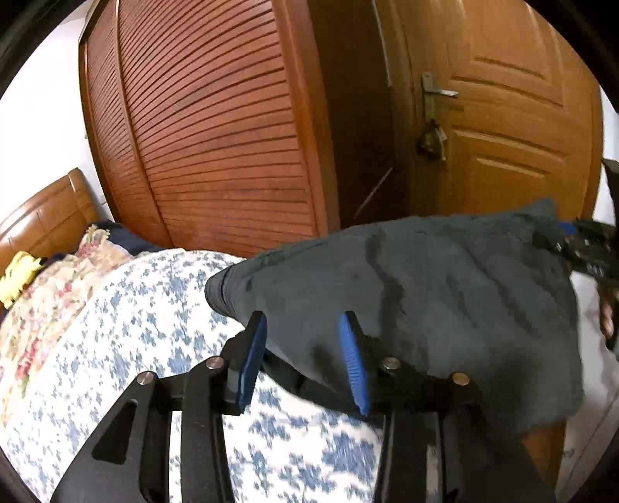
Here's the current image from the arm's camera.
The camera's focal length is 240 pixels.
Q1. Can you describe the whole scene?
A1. This is a bedroom with a patterned bed, a large reddish-brown wooden wardrobe and a wooden door. A dark piece of cloth is stretched out over the bed, with its right end held by another black gripper. Black gripper fingers with blue tips reach in from the bottom of the view.

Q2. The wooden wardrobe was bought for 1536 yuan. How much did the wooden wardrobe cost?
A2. 1536 yuan

Q3. Do you think the metal lever handle at (439, 91) or the bed at (116, 348) is closer to the camera? Tell me briefly.
A3. The bed sits closer.

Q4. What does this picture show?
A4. It shows a dark piece of fabric being held up over a bed in a bedroom, with black and blue gripper fingers in the foreground.

Q5. Camera-to-louvred wooden wardrobe at (217, 128) range, in centimetres? Tell me briefly.
A5. Estimated at 42.9 centimeters.

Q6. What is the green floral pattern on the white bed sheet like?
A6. The floral pattern on the white sheet is blue, not green.

